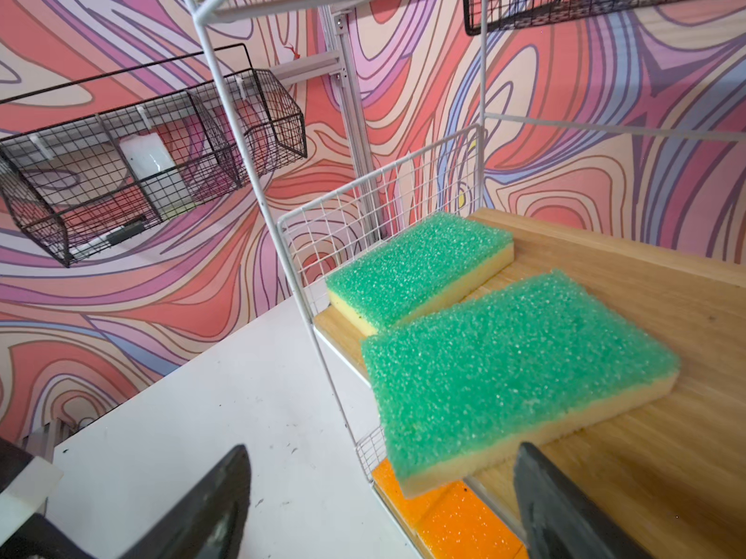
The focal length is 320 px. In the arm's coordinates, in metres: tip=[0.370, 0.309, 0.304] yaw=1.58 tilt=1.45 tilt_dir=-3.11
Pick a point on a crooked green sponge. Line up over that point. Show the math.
Crooked green sponge: at (505, 371)
Going straight down, the gripper lands at: (390, 516)
Offset right in the picture ≈ 0.053 m
Offset up in the picture ≈ 0.039 m
Picture right, in the arm's axes = (cos(yaw), sin(yaw)) = (cos(1.58), sin(1.58)) = (-0.009, 1.000)
Picture up, in the arm's axes = (-sin(yaw), cos(yaw)) = (-1.000, -0.009)
Move = offset right × picture right + offset up × picture up = 0.053 × (-0.009, 1.000) + 0.039 × (-1.000, -0.009) = (-0.039, 0.053) m
Goal = tip + move = (0.370, 0.309) + (-0.039, 0.053) = (0.331, 0.362) m
Length of the move = √((-0.039)² + 0.053²) = 0.066 m
Lined up before moving (within 0.02 m)? 0.066 ≥ 0.02, so no
